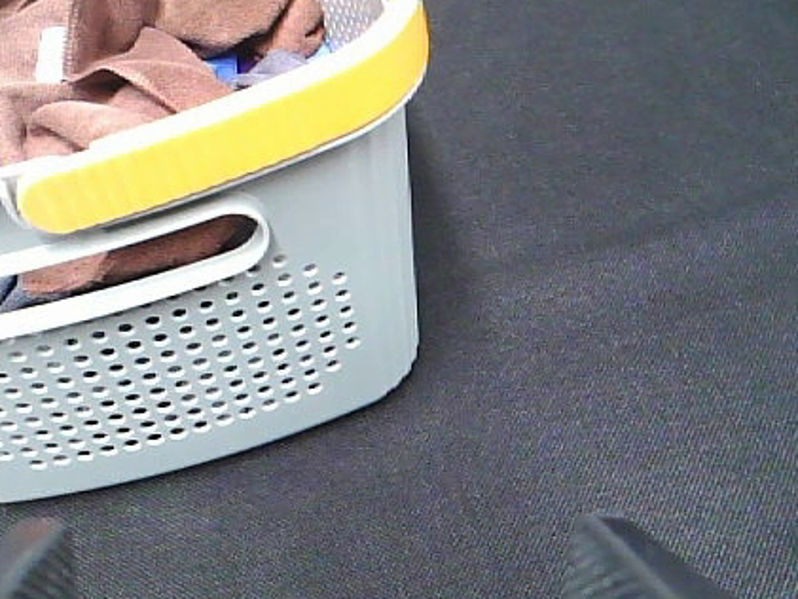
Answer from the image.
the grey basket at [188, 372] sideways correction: 4.7 cm to the left
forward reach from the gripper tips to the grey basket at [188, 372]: 24.1 cm
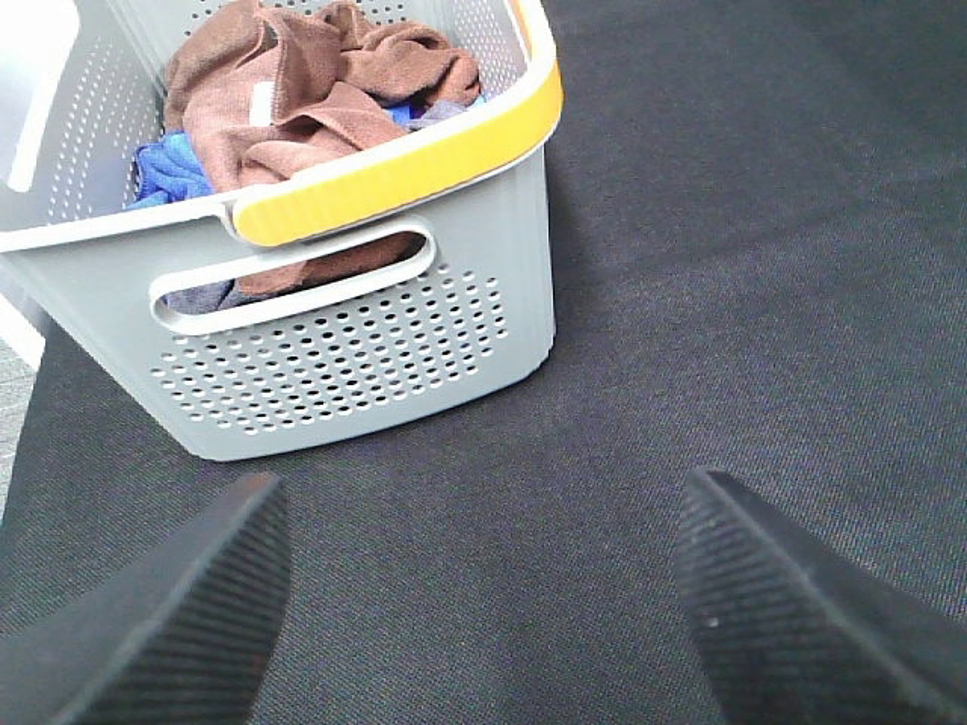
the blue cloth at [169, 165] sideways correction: 19.5 cm to the left
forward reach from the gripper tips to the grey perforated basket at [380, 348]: 23.9 cm
